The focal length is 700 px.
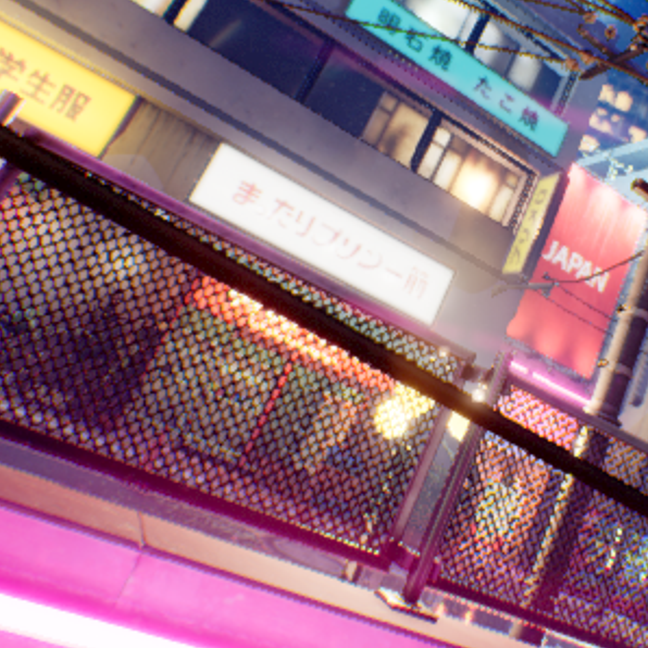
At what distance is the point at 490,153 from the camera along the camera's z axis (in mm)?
15511

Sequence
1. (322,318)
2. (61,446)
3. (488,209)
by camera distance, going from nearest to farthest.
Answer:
1. (322,318)
2. (61,446)
3. (488,209)

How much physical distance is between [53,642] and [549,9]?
53.5ft

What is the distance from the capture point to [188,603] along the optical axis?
290cm

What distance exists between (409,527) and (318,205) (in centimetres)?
648

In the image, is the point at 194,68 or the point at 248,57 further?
the point at 248,57

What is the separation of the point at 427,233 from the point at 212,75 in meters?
5.24

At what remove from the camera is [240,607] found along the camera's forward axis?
2952 millimetres

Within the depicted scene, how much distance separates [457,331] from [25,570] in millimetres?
12627

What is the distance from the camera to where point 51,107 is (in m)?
12.7

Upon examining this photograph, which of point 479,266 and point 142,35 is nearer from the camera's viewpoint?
point 142,35

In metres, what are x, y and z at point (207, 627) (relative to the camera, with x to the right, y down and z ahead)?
(-0.39, 1.11, 2.92)

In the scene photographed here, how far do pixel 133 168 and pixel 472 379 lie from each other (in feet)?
35.9

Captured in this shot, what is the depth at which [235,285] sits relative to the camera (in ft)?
3.53

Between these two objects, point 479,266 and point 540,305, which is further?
point 540,305

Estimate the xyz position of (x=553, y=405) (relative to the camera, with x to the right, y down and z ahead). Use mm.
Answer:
(1321, 462, 3891)

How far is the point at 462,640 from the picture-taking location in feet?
10.9

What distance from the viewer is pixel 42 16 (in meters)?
12.5

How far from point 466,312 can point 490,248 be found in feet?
4.97

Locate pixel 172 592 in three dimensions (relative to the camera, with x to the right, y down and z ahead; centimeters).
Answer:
(-51, 96, 288)

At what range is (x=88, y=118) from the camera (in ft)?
42.3

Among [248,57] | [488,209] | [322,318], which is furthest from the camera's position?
[488,209]

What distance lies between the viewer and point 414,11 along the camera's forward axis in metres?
15.0
